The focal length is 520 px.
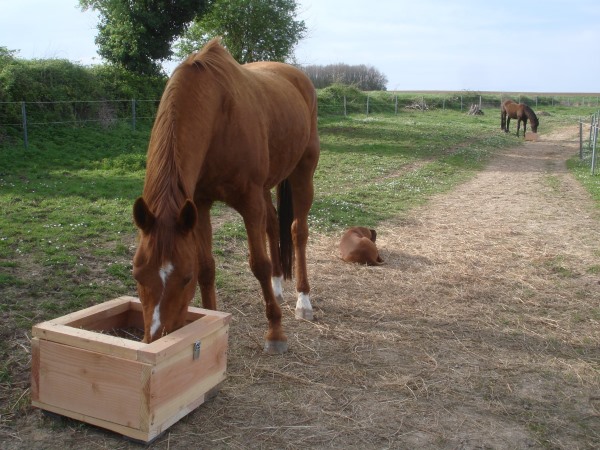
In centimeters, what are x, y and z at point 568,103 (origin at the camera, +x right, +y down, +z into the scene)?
(2872, -1300, 5609)

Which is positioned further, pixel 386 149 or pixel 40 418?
pixel 386 149

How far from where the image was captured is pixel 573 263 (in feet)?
21.3

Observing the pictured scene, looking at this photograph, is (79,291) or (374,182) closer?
(79,291)

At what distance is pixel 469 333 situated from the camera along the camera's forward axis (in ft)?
14.8

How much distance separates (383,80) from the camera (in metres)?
62.1

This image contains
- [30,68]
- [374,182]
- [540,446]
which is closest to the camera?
[540,446]

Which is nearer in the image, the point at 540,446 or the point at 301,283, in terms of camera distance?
the point at 540,446

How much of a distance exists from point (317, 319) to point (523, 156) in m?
16.9

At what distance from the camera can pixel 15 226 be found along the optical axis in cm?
686

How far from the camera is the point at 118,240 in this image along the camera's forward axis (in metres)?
6.66

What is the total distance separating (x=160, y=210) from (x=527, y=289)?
4.34 meters

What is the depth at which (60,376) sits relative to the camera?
115 inches

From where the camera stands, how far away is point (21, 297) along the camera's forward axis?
15.2ft

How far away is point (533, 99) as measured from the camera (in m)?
51.9

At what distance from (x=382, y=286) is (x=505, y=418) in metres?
2.57

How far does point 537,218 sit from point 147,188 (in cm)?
801

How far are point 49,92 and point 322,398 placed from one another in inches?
592

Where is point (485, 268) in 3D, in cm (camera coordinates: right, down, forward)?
(225, 53, 635)

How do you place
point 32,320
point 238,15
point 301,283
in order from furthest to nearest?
point 238,15, point 301,283, point 32,320

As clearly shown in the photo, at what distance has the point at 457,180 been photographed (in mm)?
13750

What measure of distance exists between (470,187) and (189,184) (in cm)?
1077

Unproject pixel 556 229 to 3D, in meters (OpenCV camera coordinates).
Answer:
(4.07, 0.07, 8.31)
